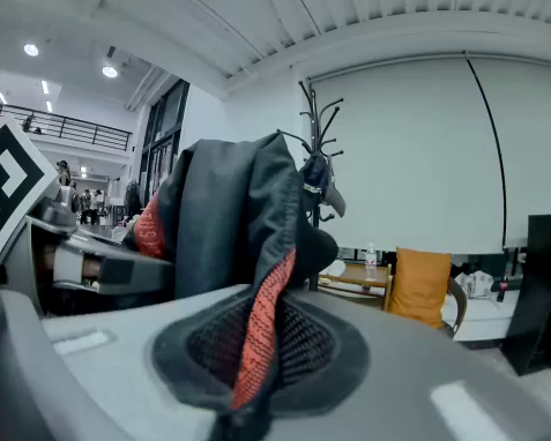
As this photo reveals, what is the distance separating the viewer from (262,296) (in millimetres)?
92

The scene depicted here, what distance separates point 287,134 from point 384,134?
3.495 ft

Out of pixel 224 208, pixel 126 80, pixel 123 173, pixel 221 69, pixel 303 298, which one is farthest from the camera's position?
pixel 123 173

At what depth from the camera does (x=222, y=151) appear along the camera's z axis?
118 millimetres

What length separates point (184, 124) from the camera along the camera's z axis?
2.74m

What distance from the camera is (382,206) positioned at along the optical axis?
1.36m

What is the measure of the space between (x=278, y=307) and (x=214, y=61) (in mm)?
2750

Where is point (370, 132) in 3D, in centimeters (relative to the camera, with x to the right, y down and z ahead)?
(88.7, -78.9, 137.6)

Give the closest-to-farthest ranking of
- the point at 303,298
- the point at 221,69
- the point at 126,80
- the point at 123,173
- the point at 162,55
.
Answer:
the point at 303,298 → the point at 162,55 → the point at 221,69 → the point at 126,80 → the point at 123,173

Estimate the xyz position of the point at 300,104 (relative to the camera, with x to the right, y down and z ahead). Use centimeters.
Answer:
(27.2, -116.5, 152.4)

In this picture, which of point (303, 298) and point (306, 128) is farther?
point (306, 128)

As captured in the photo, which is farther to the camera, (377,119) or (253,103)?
(253,103)

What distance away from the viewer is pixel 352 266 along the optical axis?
127.6 cm

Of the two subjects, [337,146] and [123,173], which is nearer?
[337,146]

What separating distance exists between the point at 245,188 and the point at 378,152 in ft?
5.42

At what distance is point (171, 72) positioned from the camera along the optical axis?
1.41 m

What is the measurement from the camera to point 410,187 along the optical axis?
1228mm

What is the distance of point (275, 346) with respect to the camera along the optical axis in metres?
0.09

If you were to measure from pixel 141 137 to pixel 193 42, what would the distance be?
4827mm

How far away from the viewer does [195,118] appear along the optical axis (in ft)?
8.29

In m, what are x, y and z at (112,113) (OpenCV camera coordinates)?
(-5.565, -3.493, 3.826)

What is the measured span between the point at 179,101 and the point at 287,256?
203.61 inches

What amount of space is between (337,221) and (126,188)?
5.66 m
